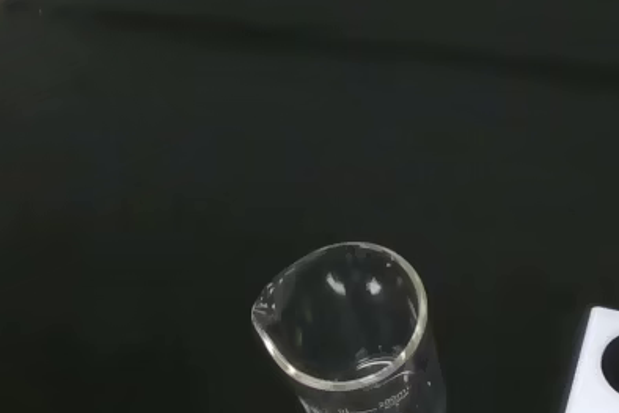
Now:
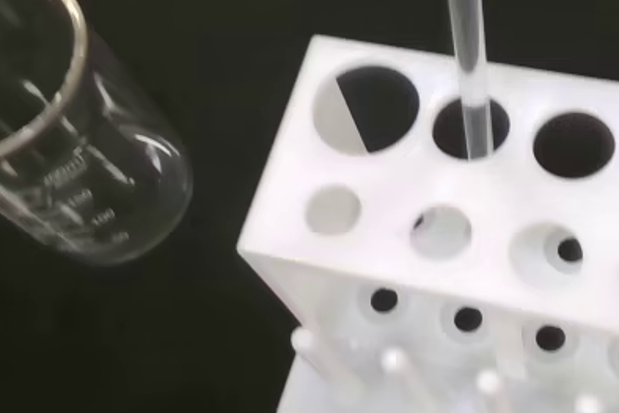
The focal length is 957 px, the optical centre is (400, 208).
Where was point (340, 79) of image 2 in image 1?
[615, 340]
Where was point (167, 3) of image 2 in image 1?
[416, 261]
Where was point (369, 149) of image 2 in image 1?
hidden
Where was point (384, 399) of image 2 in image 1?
out of view
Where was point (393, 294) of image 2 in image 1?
out of view
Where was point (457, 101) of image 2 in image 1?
out of view
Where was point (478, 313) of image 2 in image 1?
out of view
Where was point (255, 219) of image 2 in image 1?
out of view
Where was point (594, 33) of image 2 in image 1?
out of view
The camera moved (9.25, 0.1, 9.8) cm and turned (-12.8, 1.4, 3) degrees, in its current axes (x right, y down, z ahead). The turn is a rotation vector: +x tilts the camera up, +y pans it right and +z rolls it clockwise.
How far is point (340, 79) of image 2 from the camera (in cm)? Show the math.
In image 1: (615, 340)
Lens distortion: small
Corrected for the turn = (615, 340) rotated by (12.8, -1.4, -3) degrees = (591, 114)
Parallax in x = 591 - 340 = 251 px
Pixels from centre = 591 - 400 = 191 px
Depth = (focal length * move right - pixels from centre * move ahead) / parallax = (957 * 9.25 - 191 * 9.8) / 251 = (8852.25 - 1871.8) / 251 = 6980.45 / 251 = 27.8 cm
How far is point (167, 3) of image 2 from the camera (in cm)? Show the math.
In image 1: (416, 261)
Lens distortion: small
Corrected for the turn = (416, 261) rotated by (12.8, -1.4, -3) degrees = (390, 45)
Parallax in x = 390 - 167 = 223 px
Pixels from centre = 390 - 400 = -10 px
Depth = (focal length * move right - pixels from centre * move ahead) / parallax = (957 * 9.25 - (-10) * 9.8) / 223 = (8852.25 - (-98)) / 223 = 8950.25 / 223 = 40.1 cm
